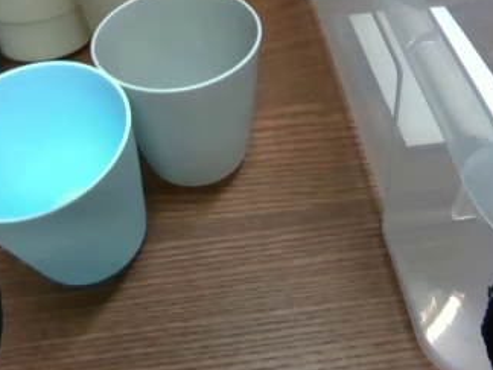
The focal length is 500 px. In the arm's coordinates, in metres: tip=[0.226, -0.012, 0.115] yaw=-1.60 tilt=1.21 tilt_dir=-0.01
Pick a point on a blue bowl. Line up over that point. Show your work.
Blue bowl: pixel (34, 166)
Going straight down, the gripper lands: below the picture
Offset right in the picture ≈ -0.103 m
Offset up in the picture ≈ 0.101 m
Picture right, in the arm's axes = (cos(yaw), sin(yaw)) = (cos(-1.60), sin(-1.60)) = (-0.029, -1.000)
Picture up, in the arm's axes = (-sin(yaw), cos(yaw)) = (1.000, -0.029)
Move = offset right × picture right + offset up × picture up = -0.103 × (-0.029, -1.000) + 0.101 × (1.000, -0.029) = (0.104, 0.100) m
New position = tip + move = (0.226, -0.012) + (0.104, 0.100) = (0.330, 0.088) m
Distance to move = √(0.104² + 0.100²) = 0.144 m
Lined up before moving (within 0.02 m)? 0.144 ≥ 0.02, so no
